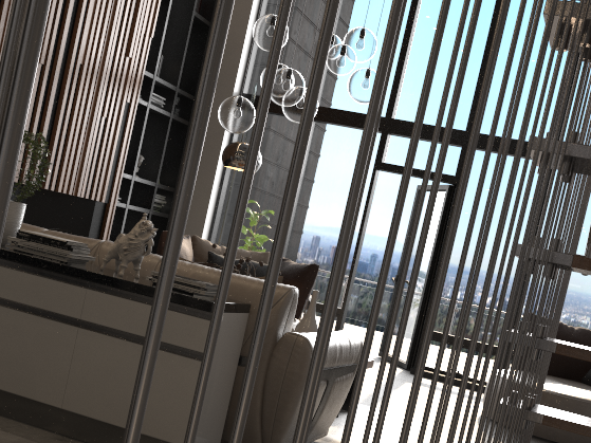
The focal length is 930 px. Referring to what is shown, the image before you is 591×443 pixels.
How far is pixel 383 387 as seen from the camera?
771cm

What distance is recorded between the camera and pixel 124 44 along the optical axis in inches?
333

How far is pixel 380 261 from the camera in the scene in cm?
2762

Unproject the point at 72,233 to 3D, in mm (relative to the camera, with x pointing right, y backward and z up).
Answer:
(-2044, -8491, -111)

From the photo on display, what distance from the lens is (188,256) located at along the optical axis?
8.06m

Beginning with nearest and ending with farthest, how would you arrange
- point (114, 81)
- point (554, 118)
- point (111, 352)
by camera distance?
point (554, 118), point (111, 352), point (114, 81)

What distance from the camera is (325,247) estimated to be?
9952 millimetres

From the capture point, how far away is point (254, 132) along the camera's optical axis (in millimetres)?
551

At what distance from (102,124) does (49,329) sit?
4760mm

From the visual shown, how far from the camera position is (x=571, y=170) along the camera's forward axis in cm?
217

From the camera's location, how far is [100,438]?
3753mm

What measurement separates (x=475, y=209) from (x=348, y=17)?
9.35 m

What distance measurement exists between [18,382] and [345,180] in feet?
21.0

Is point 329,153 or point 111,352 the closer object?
point 111,352

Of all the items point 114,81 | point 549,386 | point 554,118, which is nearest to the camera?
point 554,118

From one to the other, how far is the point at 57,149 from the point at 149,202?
2091 millimetres

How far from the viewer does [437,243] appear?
955 centimetres

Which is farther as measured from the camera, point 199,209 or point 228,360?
point 199,209

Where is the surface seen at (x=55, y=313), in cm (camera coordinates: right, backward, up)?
(-101, -386, -39)

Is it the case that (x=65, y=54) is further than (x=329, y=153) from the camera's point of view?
No

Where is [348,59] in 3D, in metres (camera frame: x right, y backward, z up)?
(0.32, -5.68, 0.97)

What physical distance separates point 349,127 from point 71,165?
322 centimetres

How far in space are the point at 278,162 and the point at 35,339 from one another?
6.52 m
